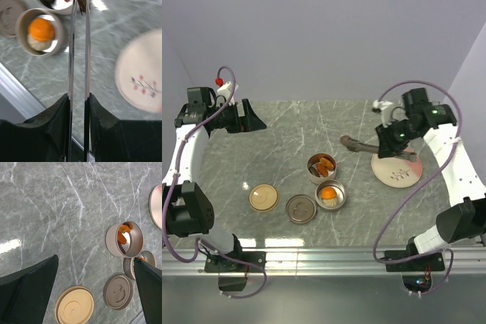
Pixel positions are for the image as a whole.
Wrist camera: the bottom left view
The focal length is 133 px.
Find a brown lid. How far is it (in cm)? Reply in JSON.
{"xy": [118, 292], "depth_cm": 44.9}
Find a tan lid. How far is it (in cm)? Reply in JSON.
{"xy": [74, 305], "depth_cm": 36.2}
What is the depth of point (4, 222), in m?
0.296
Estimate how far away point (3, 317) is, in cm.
7.1
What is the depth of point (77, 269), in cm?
38.3
